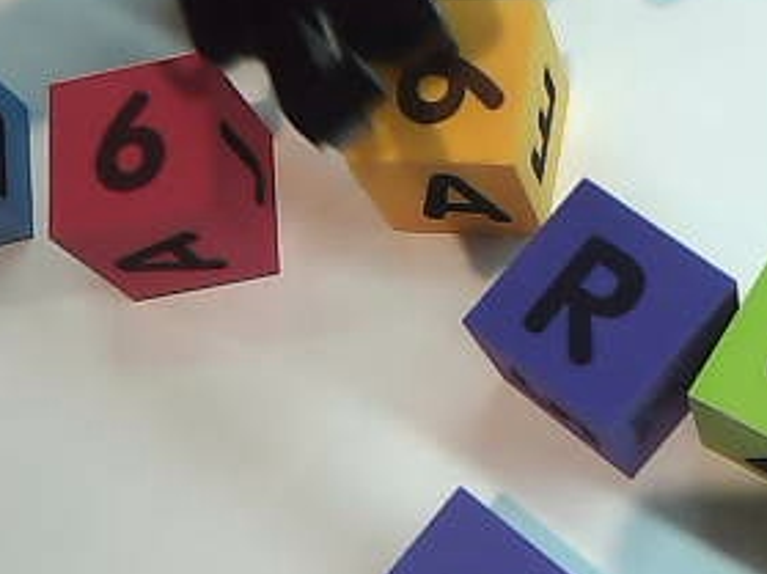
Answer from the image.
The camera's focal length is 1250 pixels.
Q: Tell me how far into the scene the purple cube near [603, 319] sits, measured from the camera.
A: 32.5 centimeters
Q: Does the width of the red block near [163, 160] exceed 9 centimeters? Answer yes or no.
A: no
